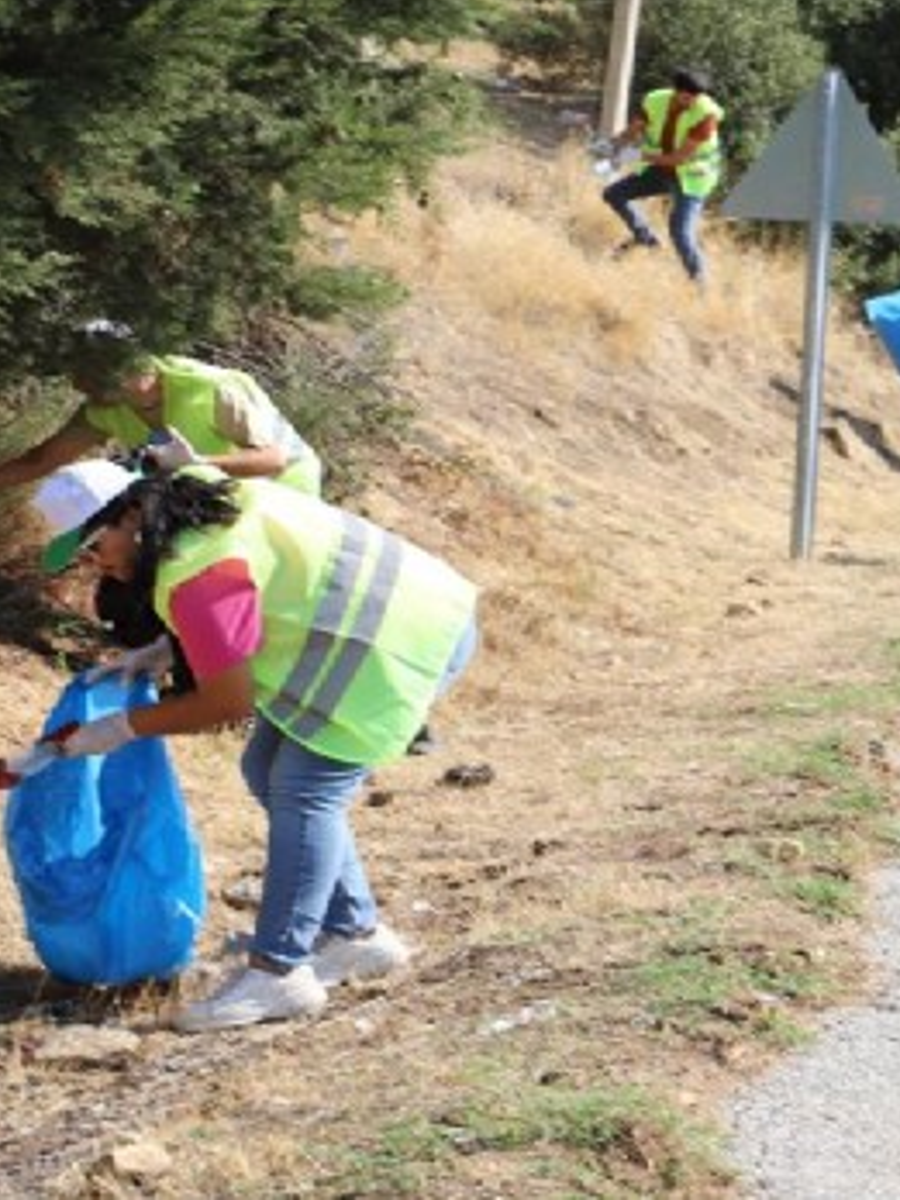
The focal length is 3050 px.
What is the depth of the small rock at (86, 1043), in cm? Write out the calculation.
Edges: (34, 1046), (141, 1045)
Actual size ≈ 24.0 cm
Size in pixels = √((141 − 34)² + (1046 − 1045)²) = 107 px
Depth = focal length × actual size / size in pixels = 3050 × 24.0 / 107 = 684.1 cm
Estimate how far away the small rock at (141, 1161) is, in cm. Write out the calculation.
Edges: (105, 1153), (172, 1167)
Actual size ≈ 12.4 cm
Size in pixels = √((172 − 105)² + (1167 − 1153)²) = 68 px
Depth = focal length × actual size / size in pixels = 3050 × 12.4 / 68 = 556.2 cm
